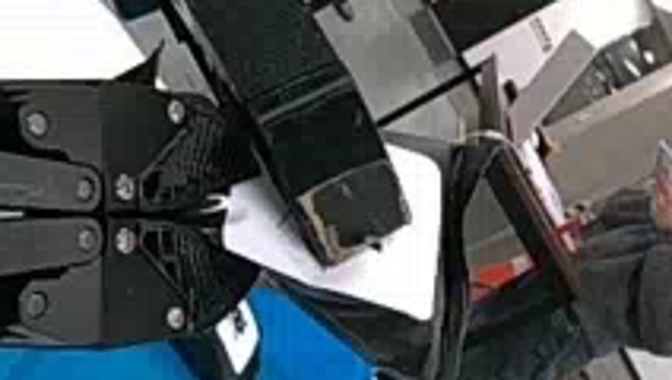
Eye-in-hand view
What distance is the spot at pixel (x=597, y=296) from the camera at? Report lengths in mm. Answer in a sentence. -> Measured from the camera, the spot at pixel (x=597, y=296) is 1360 millimetres away.
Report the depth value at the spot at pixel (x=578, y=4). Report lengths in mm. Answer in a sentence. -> In camera coordinates, the spot at pixel (x=578, y=4) has a depth of 6877 millimetres.
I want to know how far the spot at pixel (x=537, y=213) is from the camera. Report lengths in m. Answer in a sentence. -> Seen from the camera, the spot at pixel (x=537, y=213) lies at a depth of 1.272 metres.
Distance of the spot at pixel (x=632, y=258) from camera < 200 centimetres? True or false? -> True.
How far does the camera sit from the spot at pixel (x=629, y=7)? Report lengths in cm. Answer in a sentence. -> The range from the camera to the spot at pixel (x=629, y=7) is 676.8 centimetres.
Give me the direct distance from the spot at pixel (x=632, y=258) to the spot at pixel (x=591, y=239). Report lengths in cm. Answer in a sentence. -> Between the spot at pixel (x=632, y=258) and the spot at pixel (x=591, y=239), the distance is 12.2 centimetres.
